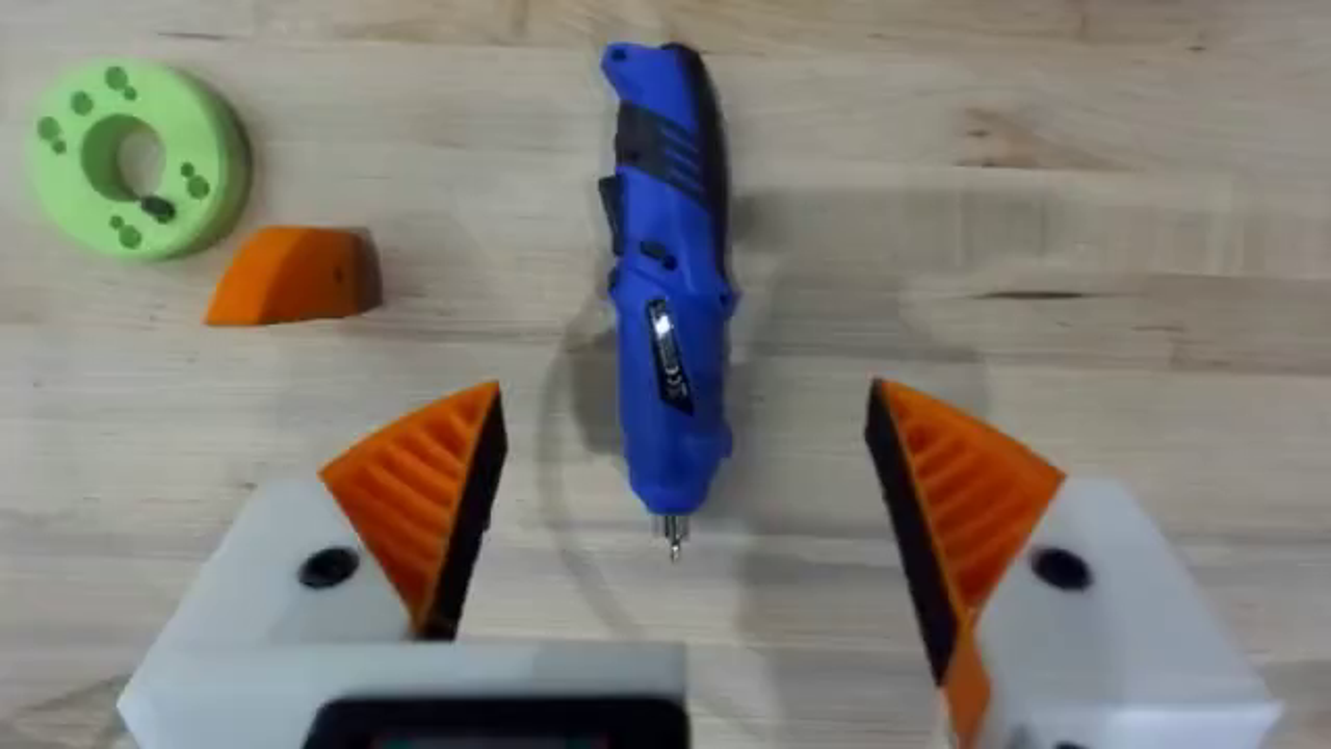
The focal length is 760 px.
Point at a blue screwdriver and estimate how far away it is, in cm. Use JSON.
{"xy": [668, 188], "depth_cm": 31.6}
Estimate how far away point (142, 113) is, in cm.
33.3
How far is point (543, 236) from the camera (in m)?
0.356
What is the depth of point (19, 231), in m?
0.359
